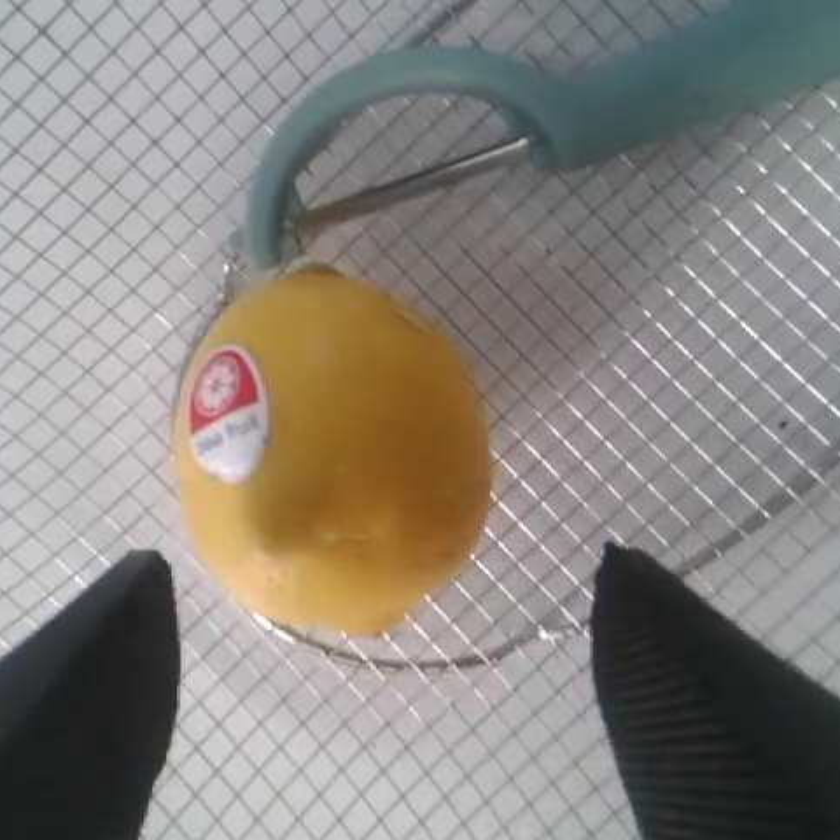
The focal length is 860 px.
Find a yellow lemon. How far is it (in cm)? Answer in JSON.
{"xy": [333, 450], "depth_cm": 13.2}
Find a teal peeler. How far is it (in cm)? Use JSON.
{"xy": [639, 88], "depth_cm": 16.8}
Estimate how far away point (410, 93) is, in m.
0.180
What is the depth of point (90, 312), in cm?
18.4
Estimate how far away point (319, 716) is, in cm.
20.3
